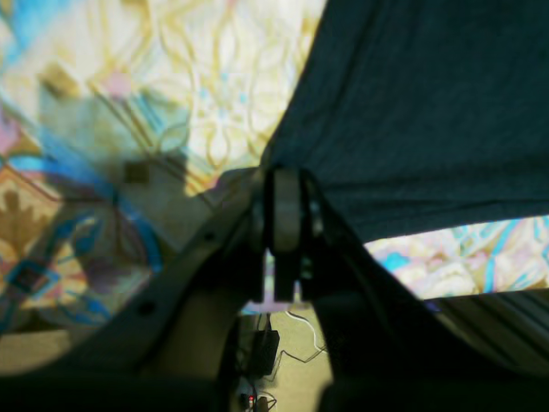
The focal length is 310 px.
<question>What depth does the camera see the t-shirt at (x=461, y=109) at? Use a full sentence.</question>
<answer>The camera is separated from the t-shirt at (x=461, y=109) by 126 millimetres.</answer>
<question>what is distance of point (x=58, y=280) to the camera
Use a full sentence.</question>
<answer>The image puts point (x=58, y=280) at a depth of 113 millimetres.</answer>
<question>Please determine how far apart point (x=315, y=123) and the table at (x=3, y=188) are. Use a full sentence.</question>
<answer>Measured in 3D, the distance from point (x=315, y=123) to the table at (x=3, y=188) is 104 millimetres.</answer>
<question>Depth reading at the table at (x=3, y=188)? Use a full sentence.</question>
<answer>Relative to the camera, the table at (x=3, y=188) sits at a depth of 100 millimetres.</answer>
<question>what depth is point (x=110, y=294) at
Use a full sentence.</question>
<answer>The distance between the camera and point (x=110, y=294) comes out to 119 millimetres.</answer>
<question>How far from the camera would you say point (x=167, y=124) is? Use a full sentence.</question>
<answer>Point (x=167, y=124) sits 104 millimetres from the camera.</answer>
